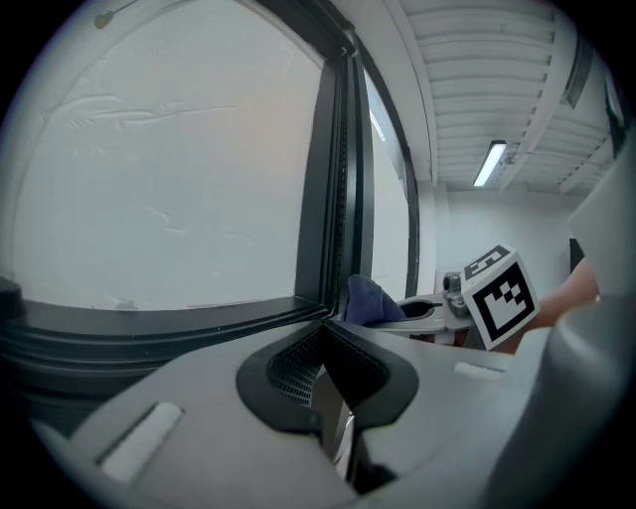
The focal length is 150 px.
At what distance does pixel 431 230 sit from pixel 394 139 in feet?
5.388

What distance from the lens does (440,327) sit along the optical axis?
0.378 ft

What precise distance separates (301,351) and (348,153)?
0.277 m

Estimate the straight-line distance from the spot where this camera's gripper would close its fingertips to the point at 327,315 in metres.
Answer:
0.104

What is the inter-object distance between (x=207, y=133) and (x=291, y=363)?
0.807 feet

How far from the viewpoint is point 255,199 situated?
19.3 centimetres

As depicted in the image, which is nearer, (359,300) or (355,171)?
(359,300)

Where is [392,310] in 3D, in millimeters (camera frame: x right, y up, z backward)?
(91, -75, -171)

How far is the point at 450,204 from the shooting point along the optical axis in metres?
2.376

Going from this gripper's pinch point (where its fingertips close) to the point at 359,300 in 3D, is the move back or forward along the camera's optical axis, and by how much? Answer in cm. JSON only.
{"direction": "forward", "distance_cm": 5.9}

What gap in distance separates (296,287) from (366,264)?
0.408 ft

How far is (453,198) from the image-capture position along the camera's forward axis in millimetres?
2381

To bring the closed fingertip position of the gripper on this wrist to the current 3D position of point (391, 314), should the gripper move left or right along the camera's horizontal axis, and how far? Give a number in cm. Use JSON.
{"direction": "right", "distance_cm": 8.0}

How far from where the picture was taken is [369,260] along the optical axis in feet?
0.848

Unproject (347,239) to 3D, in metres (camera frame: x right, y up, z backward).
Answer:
(0.041, 0.019, -0.222)

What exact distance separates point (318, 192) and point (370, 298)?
0.594ft

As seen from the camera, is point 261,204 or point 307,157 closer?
point 261,204

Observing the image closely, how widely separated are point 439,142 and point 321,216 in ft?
8.720

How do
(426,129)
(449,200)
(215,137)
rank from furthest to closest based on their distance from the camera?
(449,200) → (426,129) → (215,137)

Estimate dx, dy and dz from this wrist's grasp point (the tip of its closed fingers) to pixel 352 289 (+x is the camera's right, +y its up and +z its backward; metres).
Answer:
(0.031, 0.007, -0.064)

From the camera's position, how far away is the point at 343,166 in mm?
227

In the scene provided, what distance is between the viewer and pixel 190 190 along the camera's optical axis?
0.127m

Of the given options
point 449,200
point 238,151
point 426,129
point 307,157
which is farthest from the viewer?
point 449,200

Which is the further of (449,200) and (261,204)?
(449,200)

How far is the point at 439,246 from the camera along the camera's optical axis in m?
2.299

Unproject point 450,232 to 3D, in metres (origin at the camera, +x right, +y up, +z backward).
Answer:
(2.475, 0.365, -2.304)

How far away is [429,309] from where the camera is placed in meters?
0.156
